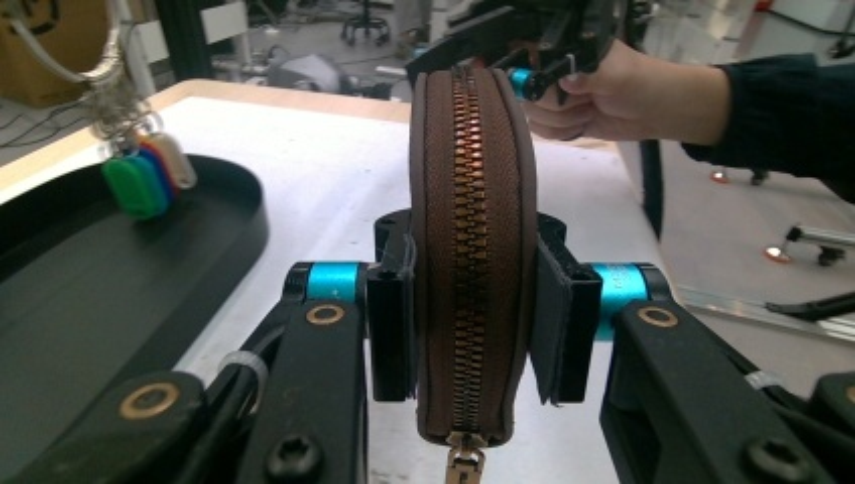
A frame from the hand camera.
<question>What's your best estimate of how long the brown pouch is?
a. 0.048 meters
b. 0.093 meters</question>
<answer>b</answer>
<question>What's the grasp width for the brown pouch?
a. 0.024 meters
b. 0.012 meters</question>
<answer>a</answer>
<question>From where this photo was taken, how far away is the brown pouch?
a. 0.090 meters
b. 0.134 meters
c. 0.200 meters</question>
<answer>a</answer>
